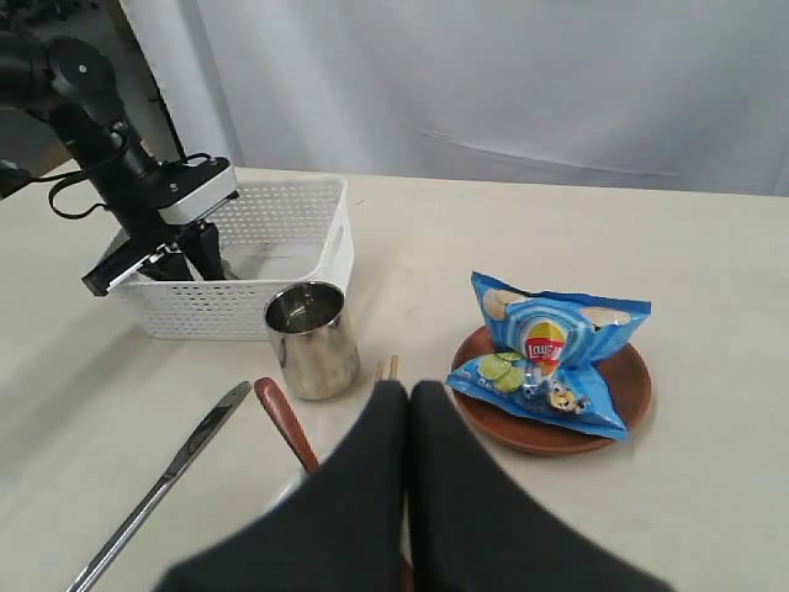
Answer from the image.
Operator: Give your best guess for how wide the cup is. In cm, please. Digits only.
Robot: 6.0
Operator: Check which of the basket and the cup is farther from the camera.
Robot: basket
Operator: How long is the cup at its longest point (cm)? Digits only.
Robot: 9.7
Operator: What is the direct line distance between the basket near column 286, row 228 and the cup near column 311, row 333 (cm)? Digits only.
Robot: 28.0
